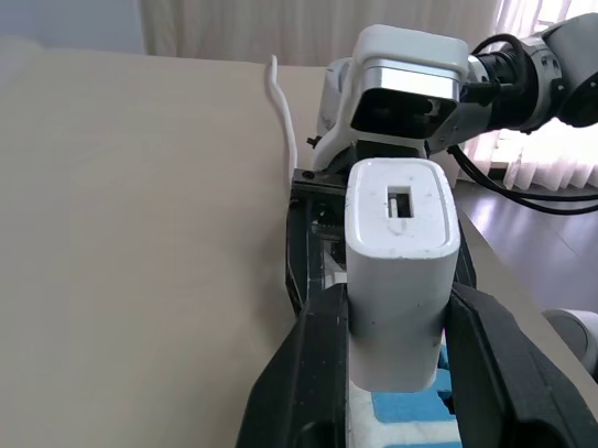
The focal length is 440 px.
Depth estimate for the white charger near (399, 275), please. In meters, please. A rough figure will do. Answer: ~0.09 m
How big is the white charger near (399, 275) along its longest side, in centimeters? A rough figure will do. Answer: ~6 cm
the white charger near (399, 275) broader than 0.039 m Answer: no
